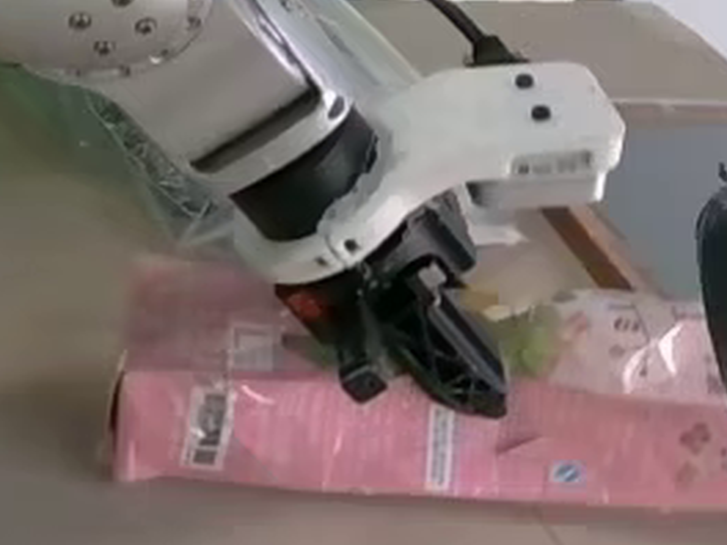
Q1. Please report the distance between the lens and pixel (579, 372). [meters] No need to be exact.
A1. 0.37 meters

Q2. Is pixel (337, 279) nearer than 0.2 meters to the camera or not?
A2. No

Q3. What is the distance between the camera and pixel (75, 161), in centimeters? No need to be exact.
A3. 47 centimeters

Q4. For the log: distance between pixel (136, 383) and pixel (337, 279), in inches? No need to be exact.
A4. 3 inches

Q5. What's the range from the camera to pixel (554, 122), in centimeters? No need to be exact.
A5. 30 centimeters

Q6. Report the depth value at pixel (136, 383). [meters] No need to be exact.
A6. 0.34 meters

